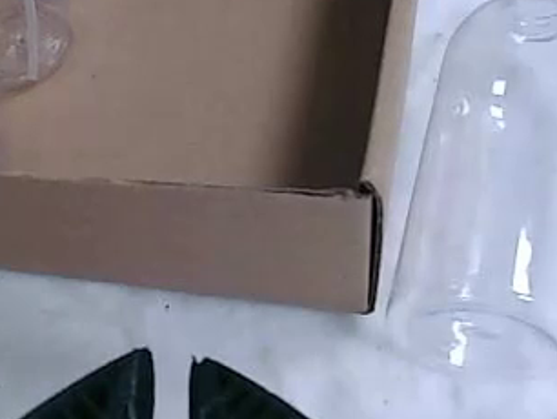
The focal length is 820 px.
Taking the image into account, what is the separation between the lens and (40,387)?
20.6 centimetres

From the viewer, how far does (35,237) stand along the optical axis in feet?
0.663

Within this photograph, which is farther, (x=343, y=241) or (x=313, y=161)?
(x=313, y=161)

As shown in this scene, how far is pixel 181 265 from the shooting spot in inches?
7.94

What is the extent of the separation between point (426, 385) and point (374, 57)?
11.0 cm

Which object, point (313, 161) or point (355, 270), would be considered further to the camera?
point (313, 161)

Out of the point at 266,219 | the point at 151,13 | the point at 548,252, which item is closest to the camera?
the point at 266,219

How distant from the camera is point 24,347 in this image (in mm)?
212

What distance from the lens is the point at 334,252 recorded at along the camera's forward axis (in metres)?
0.182

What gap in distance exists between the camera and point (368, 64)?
0.263 m

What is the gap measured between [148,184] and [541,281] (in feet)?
0.354

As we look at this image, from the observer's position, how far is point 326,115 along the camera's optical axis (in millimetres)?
253

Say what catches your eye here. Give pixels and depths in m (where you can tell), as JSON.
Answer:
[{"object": "box", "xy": [148, 219], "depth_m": 0.182}, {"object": "topless clear bottle", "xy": [506, 172]}]

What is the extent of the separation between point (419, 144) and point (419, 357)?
0.227 feet

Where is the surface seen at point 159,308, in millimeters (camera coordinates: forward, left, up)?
(217, 32, -27)

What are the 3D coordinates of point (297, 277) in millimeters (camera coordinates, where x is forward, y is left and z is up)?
(197, -5, -16)

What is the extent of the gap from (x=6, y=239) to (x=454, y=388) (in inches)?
4.66

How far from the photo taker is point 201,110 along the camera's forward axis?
258mm
